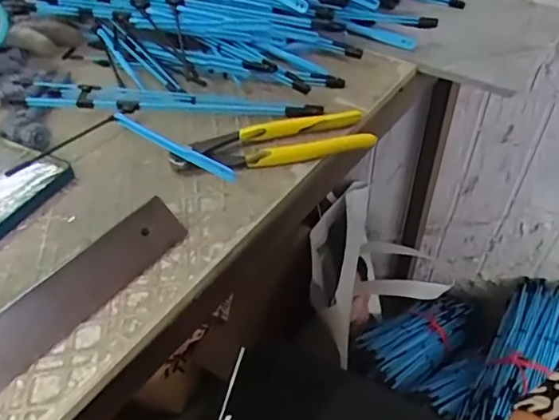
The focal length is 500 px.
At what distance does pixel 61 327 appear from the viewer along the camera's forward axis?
1.009ft

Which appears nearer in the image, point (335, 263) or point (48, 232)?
point (48, 232)

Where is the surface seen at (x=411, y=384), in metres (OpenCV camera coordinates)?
(0.196, 0.258, 0.748)

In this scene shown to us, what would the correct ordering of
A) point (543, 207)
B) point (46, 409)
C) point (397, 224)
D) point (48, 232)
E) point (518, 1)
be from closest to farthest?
point (46, 409)
point (48, 232)
point (518, 1)
point (543, 207)
point (397, 224)

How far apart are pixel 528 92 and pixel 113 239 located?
53.9 centimetres

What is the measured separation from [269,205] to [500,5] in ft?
1.329

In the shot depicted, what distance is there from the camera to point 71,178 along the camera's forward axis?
406 mm

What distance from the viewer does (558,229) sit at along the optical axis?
2.423 feet

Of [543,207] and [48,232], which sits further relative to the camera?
[543,207]

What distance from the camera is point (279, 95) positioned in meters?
0.490

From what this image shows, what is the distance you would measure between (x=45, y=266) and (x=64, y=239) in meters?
0.024

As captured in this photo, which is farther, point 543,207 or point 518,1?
point 543,207

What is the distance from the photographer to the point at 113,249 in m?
0.332

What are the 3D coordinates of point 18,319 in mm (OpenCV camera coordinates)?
(-153, 64, 295)

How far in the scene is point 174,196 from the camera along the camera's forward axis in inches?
15.40

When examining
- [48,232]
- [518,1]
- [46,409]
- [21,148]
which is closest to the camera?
[46,409]

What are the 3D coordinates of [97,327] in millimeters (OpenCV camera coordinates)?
(-112, 73, 311)

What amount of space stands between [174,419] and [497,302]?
1.981 feet

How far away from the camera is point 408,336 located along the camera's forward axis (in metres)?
0.806

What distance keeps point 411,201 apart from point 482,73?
0.469m

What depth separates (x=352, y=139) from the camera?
0.411 metres

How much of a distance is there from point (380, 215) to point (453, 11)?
17.93 inches

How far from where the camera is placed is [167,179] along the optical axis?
403 millimetres
